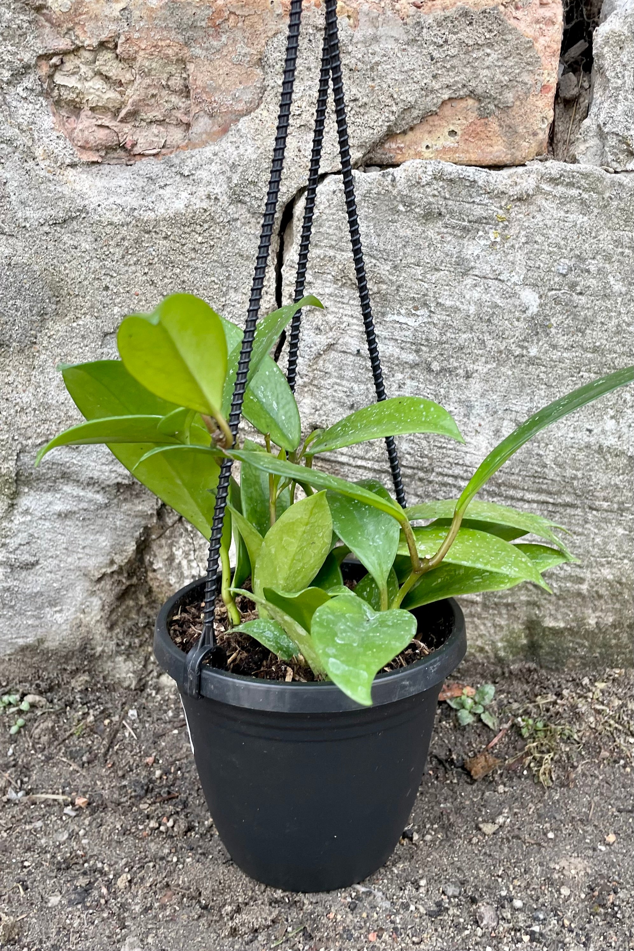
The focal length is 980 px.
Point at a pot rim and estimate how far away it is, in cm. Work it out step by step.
Position in the image: (305, 691)
Edges: (163, 668), (450, 671)
Size in the image = sqrt((450 - 163)**2 + (671 - 668)**2) = 287 px
Physical size ~ 13.7 cm
Distance = focal length * physical size / size in the image = 980 * 13.7 / 287 = 46.8 cm
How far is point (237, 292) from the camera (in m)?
0.628
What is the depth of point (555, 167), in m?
0.608
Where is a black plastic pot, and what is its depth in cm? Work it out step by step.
Position in the image: (311, 758)
Edges: (202, 781), (431, 732)
Size in the image = sqrt((431 - 202)**2 + (781 - 732)**2) = 234 px
Physical size ~ 11.8 cm
Distance = focal length * physical size / size in the image = 980 * 11.8 / 234 = 49.4 cm
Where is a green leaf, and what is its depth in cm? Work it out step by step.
Position in the image: (317, 479)
Edges: (229, 451), (404, 513)
Size in the image = sqrt((404 - 229)**2 + (513 - 451)**2) = 186 px
Physical size ~ 8.2 cm
Distance = focal length * physical size / size in the image = 980 * 8.2 / 186 = 43.2 cm
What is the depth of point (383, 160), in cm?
62.0
